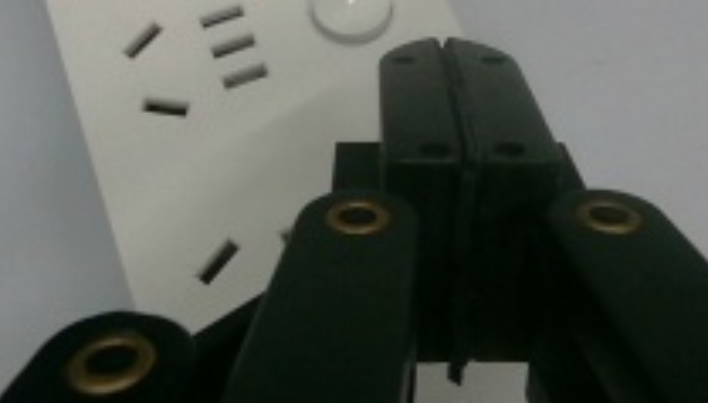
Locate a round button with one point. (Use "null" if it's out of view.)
(350, 5)
